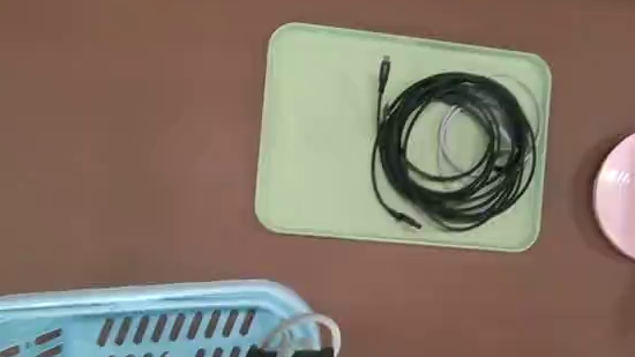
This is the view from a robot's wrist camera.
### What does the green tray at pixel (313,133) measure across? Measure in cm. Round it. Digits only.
27

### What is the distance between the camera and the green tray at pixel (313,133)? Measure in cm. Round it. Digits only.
57

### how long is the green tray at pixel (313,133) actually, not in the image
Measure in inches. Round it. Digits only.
15

